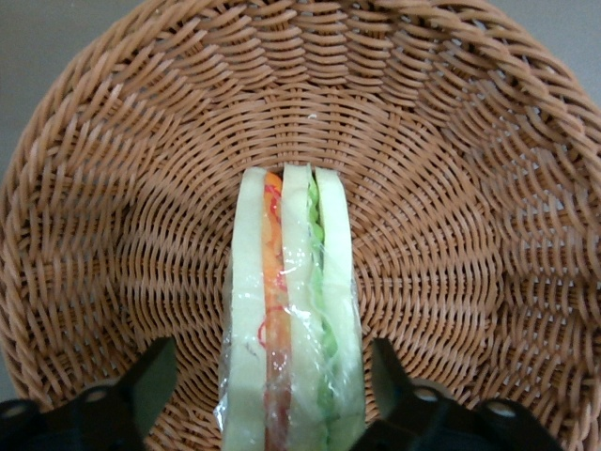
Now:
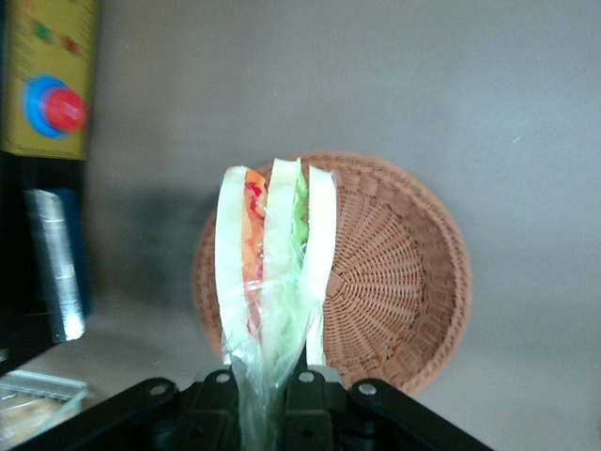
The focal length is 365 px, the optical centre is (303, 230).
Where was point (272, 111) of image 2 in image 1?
out of view
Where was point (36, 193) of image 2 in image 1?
out of view
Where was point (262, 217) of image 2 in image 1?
moved
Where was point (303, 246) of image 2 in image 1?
moved
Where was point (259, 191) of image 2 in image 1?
moved
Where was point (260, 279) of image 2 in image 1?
moved
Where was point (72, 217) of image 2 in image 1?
out of view
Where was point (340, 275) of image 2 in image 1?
hidden
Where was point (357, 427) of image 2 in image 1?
on the gripper
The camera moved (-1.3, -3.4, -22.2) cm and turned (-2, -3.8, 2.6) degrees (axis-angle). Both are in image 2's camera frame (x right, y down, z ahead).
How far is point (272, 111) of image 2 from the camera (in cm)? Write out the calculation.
In image 1: out of view, so can't triangulate
Estimated depth: about 40.9 cm
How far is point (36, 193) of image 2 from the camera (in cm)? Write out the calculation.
In image 1: out of view, so can't triangulate
Estimated depth: about 34.1 cm
